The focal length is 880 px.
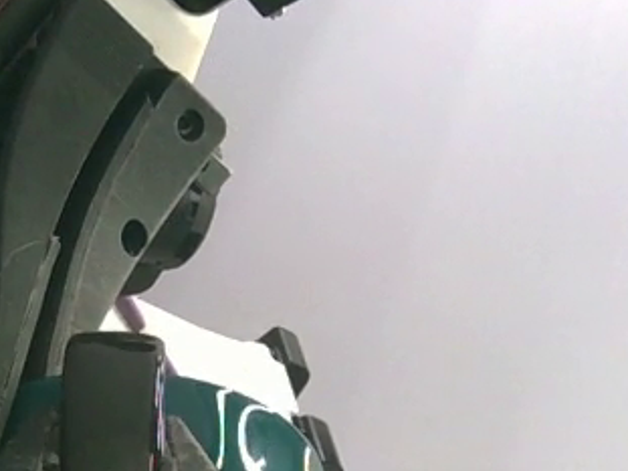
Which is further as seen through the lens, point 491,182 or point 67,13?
point 491,182

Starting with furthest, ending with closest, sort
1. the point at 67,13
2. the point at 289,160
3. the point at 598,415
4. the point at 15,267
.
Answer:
the point at 598,415, the point at 289,160, the point at 67,13, the point at 15,267

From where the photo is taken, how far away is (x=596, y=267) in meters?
0.890

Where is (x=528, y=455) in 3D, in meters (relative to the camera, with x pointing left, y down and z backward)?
(-0.203, 0.216, -0.894)

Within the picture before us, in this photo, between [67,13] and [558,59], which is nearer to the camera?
[67,13]

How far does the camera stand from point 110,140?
0.205 metres

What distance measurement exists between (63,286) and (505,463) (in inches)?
30.62

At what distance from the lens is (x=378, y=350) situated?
0.863 meters

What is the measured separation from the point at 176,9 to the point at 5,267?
9.7 centimetres

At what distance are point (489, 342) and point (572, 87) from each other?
0.243m

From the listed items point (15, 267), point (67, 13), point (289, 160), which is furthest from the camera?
point (289, 160)

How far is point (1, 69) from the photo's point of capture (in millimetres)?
198

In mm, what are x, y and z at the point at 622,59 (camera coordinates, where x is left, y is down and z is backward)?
(-269, -155, -879)

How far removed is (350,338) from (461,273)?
119 millimetres

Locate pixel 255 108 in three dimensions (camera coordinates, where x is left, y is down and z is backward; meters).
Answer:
(0.057, -0.117, -0.829)

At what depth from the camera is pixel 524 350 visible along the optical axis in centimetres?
88.5

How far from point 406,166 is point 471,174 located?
6.0 cm

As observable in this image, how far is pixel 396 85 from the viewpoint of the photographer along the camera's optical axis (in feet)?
2.784

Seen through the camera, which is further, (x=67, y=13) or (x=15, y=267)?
(x=67, y=13)

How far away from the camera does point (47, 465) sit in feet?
0.346

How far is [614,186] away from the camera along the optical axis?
2.908 ft

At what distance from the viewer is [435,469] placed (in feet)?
2.887

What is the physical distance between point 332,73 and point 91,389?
74.3cm
